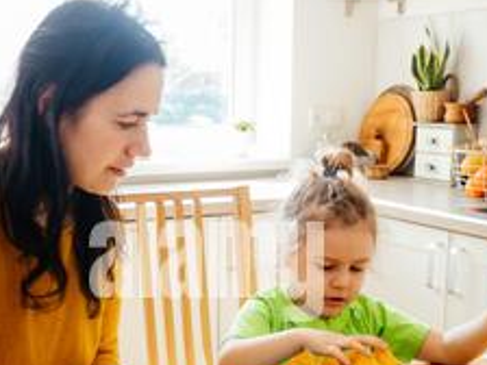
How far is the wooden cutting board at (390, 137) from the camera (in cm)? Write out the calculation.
Endpoints: (387, 88), (386, 176)
Physical size ~ 34.1 cm
Apparent size = sqrt((387 - 386)**2 + (176 - 88)**2) = 88 px
Focal length ~ 810 px
Distance = focal length * physical size / apparent size = 810 * 34.1 / 88 = 313.9 cm
